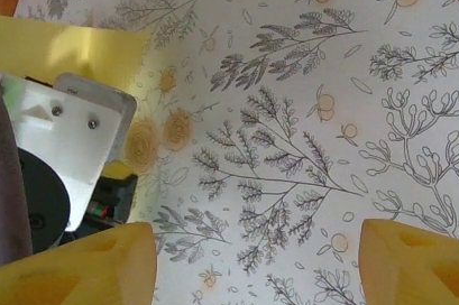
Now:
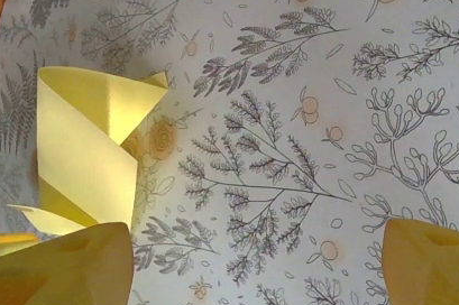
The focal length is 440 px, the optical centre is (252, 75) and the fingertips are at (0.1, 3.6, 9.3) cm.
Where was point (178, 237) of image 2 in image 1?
[190, 227]
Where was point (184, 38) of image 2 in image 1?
[203, 34]
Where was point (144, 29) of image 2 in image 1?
[162, 23]
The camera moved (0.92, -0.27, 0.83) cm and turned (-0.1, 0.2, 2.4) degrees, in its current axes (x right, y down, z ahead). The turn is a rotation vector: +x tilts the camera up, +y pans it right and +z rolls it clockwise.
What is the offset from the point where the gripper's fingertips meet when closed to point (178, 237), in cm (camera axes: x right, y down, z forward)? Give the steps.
Match in image 1: (190, 227)
Lens distortion: small
Corrected for the turn = (190, 227) rotated by (0.1, -0.2, -2.4) degrees = (195, 229)
Disparity in x = 195 − 178 = 17 px
Pixels from centre = 195 − 252 = -57 px
Depth = (focal length × move right − pixels from centre × move ahead) ÷ disparity = (440 × 0.92 − (-57) × 0.83) ÷ 17 = (404.8 − (-47.31)) ÷ 17 = 452.11 ÷ 17 = 26.6 cm
Right of the camera = (x − centre x) × depth ÷ focal length = (178 − 252) × 26.6 ÷ 440 = -4.5 cm
Down from the camera = (y − centre y) × depth ÷ focal length = (237 − 75) × 26.6 ÷ 440 = 9.8 cm
Offset = (right, down, depth) − fingertips = (-4.5, 9.8, 26.6) − (0.1, 3.6, 9.3) = (-4.6, 6.2, 17.3) cm
Would the fingertips close on that exact spot? no
